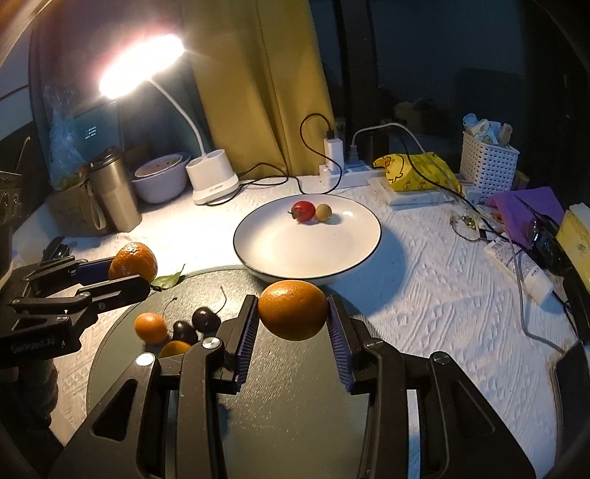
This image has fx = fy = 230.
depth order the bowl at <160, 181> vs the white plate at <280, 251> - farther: The bowl.
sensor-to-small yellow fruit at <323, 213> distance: 0.310 m.
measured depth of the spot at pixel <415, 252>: 0.254 m.
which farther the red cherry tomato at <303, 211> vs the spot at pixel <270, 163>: The spot at pixel <270, 163>.
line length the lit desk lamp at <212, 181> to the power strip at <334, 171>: 0.250 m.
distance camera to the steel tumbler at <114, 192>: 0.322 m.
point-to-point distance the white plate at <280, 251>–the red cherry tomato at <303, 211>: 0.070 m.
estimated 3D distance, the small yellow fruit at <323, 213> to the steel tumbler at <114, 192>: 0.379 m.
